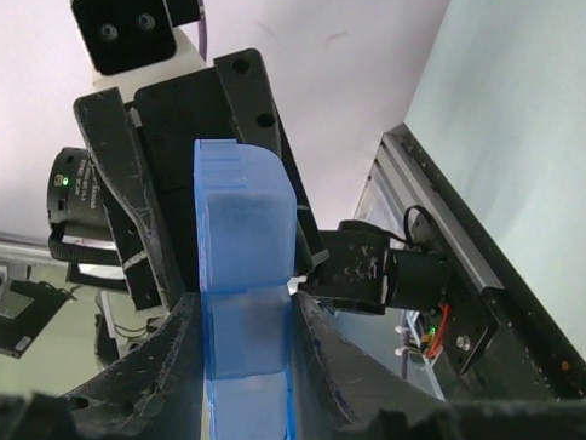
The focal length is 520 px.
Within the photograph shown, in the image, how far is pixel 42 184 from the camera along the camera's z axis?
2.586 feet

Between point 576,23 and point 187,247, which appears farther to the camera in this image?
point 576,23

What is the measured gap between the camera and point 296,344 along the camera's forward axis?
0.116 m

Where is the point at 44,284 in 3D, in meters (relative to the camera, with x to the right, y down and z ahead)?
(-0.454, 0.117, 0.912)

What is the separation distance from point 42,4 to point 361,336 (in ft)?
2.040

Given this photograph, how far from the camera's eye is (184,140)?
0.774ft

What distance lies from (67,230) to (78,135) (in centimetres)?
49.1

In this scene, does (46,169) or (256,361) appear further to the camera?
(46,169)

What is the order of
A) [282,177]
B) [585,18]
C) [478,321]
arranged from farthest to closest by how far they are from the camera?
[478,321]
[585,18]
[282,177]

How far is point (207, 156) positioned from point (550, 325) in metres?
0.376

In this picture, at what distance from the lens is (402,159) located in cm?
72.7

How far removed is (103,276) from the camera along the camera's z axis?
53.8 cm

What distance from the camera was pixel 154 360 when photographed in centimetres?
9.0

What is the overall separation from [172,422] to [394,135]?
2.470ft

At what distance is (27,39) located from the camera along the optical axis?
0.677 meters

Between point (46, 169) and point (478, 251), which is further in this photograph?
point (46, 169)

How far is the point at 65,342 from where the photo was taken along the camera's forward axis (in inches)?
39.41

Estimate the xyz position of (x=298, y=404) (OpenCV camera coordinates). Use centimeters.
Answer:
(0.1, 4.0, 11.1)

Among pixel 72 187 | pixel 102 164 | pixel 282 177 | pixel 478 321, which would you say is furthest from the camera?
pixel 478 321

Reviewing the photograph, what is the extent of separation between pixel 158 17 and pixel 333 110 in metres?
0.553

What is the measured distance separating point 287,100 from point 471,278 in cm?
38.7

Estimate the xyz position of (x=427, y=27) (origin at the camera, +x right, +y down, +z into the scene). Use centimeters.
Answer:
(18.1, -26.0, 72.9)

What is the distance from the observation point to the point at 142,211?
0.190m
